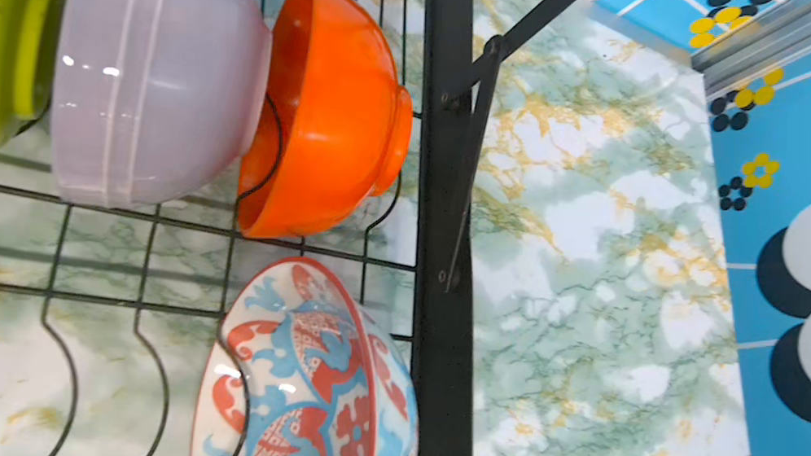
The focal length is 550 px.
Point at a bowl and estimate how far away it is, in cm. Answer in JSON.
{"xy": [162, 67], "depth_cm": 17.6}
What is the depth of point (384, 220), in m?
0.33
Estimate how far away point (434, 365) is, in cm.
27.7
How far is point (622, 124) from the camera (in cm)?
44.8
